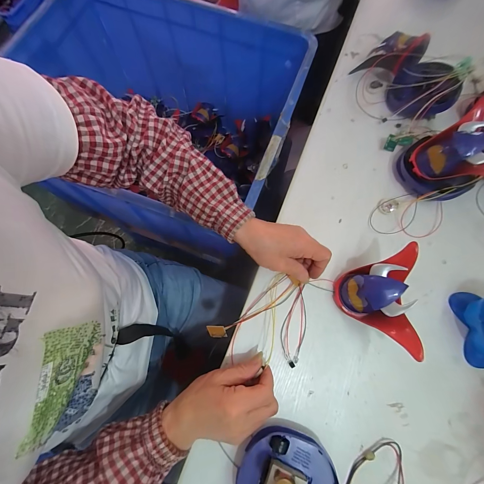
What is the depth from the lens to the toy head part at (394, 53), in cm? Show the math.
Edges: (349, 74), (426, 33)
Real span parallel to the image plane ≈ 15.2 cm
Span in pixels = √((426 − 349)² + (74 − 33)²) = 87 px
Focal length ≈ 250 px
Distance = focal length × real span / span in pixels = 250 × 15.2 / 87 = 43.7 cm
